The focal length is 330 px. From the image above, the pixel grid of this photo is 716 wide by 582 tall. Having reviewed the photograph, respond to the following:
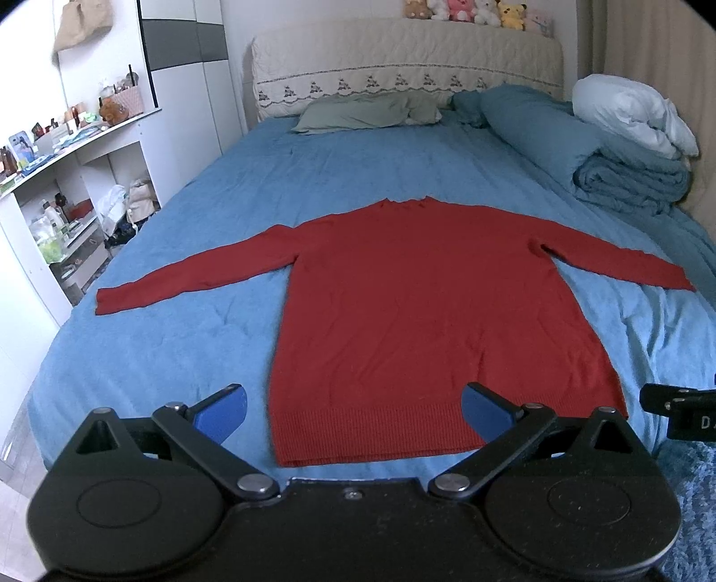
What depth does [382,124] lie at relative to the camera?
1.292 meters

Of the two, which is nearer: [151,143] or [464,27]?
[151,143]

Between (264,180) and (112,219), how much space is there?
2.442ft

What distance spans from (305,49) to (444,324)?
5.900ft

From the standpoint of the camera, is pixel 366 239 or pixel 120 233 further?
pixel 120 233

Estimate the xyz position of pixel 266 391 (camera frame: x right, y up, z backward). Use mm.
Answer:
(-110, -102, -377)

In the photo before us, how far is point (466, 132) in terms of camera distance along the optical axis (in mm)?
1199

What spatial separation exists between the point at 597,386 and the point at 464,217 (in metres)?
0.430

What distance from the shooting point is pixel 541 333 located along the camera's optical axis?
0.413 meters

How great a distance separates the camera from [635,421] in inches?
11.19

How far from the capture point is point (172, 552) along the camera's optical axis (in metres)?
0.037

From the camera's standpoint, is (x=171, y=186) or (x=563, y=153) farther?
(x=171, y=186)

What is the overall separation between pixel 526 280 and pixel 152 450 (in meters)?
0.540

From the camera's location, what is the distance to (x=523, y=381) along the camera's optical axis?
0.362m

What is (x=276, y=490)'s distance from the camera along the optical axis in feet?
0.191

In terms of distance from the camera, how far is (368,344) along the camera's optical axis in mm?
420

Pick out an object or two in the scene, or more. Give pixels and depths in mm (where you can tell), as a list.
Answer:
- green pillow (367, 112): 1325 mm
- folded blue duvet (627, 175): 636 mm
- blue bed sheet (179, 349): 428 mm
- headboard (403, 58): 1431 mm
- white pillow (631, 117)
- red long-sleeved sweater (421, 305): 468 mm

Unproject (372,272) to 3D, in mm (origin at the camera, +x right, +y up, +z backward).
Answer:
(22, 50, -529)
